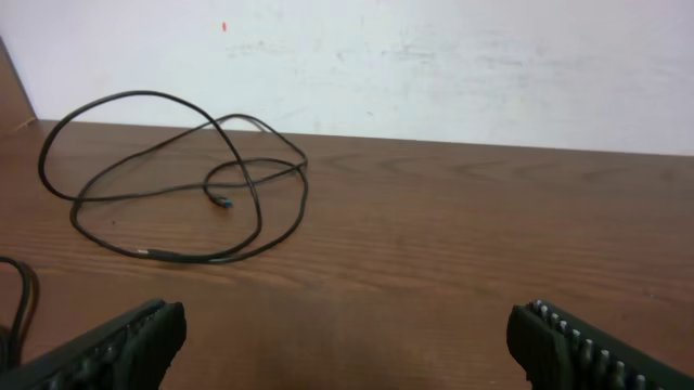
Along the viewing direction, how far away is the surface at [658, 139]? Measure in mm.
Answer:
606
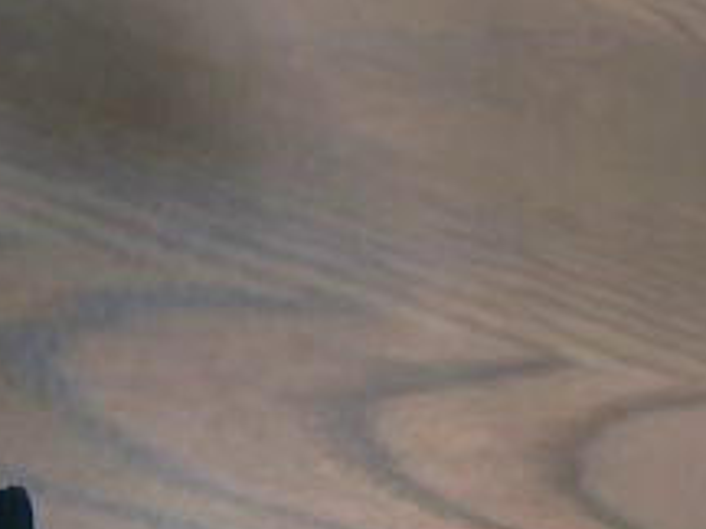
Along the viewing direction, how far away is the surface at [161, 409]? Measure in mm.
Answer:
376
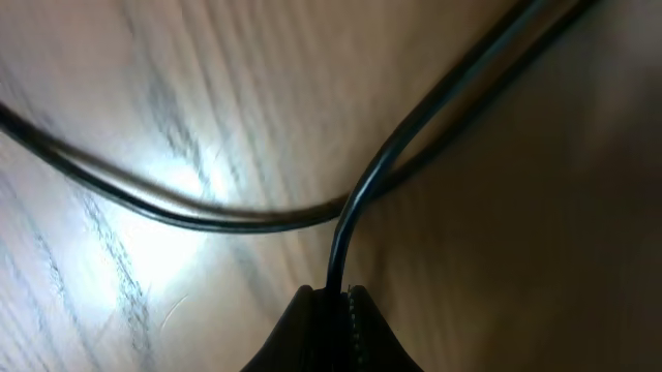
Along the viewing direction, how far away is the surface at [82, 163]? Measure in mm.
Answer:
115
